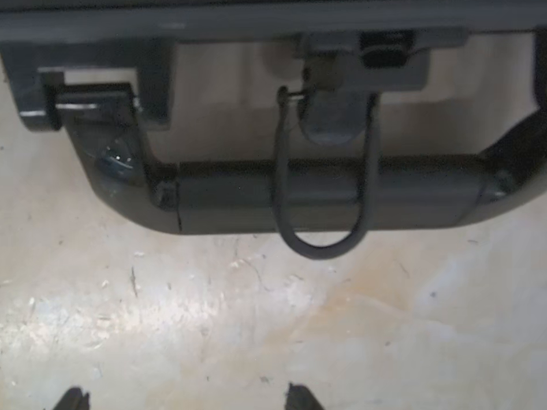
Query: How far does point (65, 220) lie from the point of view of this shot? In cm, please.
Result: It's 12.8 centimeters away.
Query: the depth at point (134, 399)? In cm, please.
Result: Depth: 15.8 centimeters.
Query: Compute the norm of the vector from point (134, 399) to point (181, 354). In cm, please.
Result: About 2.8 centimeters apart.
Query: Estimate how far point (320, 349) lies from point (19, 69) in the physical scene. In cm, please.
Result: My estimate is 14.0 centimeters.
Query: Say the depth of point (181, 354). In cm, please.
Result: Depth: 15.5 centimeters.
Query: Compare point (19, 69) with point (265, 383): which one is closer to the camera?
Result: The nearer one is point (19, 69).
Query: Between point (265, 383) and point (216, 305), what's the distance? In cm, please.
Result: Around 3.8 centimeters.
